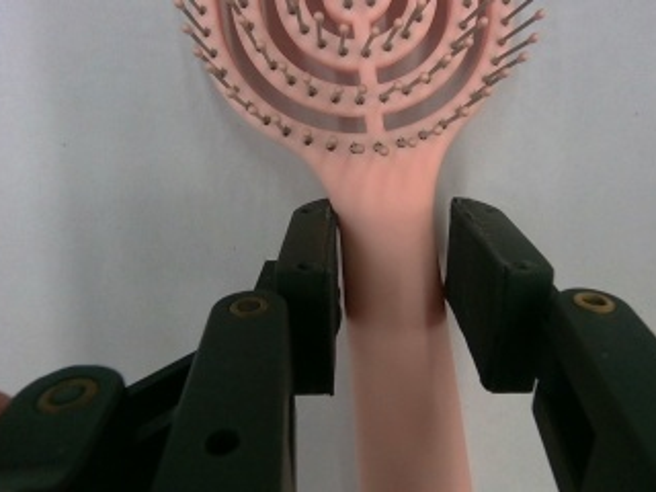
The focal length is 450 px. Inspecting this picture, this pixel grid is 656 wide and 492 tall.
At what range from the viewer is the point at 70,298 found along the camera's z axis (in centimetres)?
11.9

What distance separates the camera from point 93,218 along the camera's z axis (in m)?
0.116

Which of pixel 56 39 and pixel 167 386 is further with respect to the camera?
pixel 56 39

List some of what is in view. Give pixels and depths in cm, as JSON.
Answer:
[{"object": "hairbrush", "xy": [370, 62], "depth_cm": 8.3}]

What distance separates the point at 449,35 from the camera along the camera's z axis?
0.268 ft

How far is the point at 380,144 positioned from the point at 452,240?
0.085ft

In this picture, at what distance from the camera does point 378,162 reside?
0.086 metres

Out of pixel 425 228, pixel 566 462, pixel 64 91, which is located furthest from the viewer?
pixel 64 91

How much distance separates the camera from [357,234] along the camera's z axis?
0.090 meters

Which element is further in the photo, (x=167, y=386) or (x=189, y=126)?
(x=189, y=126)

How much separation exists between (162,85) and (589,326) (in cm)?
10.4

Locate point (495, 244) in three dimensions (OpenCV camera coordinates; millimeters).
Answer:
(29, 0, 76)

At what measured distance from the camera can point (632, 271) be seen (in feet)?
0.382

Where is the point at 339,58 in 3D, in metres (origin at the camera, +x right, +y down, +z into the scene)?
(0.002, -0.035, 0.083)

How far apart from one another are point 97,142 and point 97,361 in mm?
57

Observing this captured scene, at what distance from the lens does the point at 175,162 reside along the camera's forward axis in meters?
0.113

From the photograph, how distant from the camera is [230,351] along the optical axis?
62 mm
